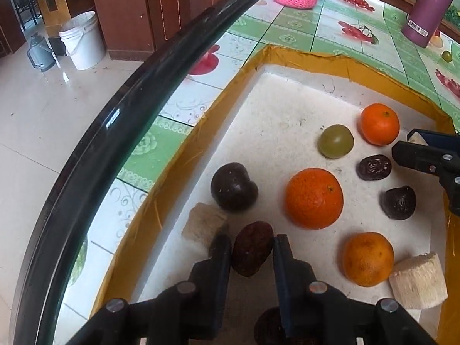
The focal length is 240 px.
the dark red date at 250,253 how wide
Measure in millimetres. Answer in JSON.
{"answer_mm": 19}
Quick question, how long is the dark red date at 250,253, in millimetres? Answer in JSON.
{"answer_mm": 31}
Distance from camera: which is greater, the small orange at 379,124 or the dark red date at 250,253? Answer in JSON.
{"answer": "small orange"}
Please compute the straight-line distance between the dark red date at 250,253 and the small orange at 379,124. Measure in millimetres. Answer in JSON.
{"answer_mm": 133}
